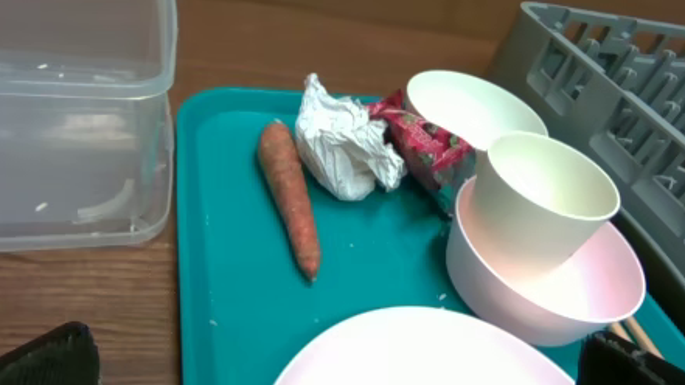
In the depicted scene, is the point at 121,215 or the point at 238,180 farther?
the point at 238,180

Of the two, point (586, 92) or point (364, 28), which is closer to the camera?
point (586, 92)

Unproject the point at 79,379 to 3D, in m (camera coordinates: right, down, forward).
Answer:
(-0.047, 0.033, 0.090)

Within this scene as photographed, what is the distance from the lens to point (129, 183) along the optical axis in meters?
0.273

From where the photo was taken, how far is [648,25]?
54.5 centimetres

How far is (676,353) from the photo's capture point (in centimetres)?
31.9

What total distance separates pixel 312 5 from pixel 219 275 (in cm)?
41.2

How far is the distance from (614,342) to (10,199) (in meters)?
0.275

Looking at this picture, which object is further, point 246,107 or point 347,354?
point 246,107

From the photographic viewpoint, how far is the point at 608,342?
8.8 cm

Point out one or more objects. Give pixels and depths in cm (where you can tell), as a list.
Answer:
- crumpled paper wad (347, 138): 32.7 cm
- orange carrot (289, 196): 32.1 cm
- red wrapper (420, 138): 34.9 cm
- pink bowl (549, 286): 32.0 cm
- small white cup (544, 194)

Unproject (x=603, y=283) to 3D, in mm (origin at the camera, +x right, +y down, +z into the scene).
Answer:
(160, 56, 311)

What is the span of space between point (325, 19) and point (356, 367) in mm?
444

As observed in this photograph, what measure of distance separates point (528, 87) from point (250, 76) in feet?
0.845

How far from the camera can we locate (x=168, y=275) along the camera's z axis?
280mm

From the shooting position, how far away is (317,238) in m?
0.309

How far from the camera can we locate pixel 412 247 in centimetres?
34.1

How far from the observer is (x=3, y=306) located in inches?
9.58
